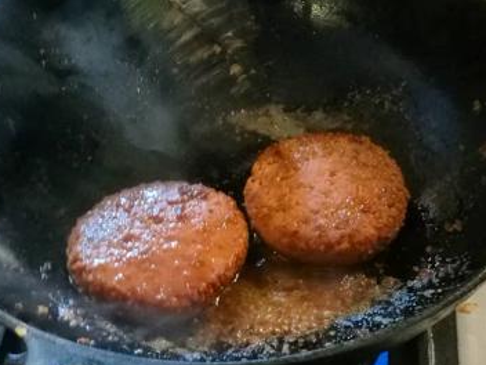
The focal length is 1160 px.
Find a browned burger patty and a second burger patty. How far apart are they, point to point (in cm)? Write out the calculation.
Browned burger patty: pixel (159, 245), depth: about 71.2 cm
Second burger patty: pixel (326, 198), depth: about 74.6 cm
Offset across the image: about 10.6 cm
Depth offset = 74.6 - 71.2 = 3.4 cm
Straight-line distance = sqrt(offset across the image^2 + depth offset^2) = sqrt(10.6^2 + 3.4^2) = 11.1 cm
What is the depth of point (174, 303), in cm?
68.0
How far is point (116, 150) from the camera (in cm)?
78.0
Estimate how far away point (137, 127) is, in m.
0.793
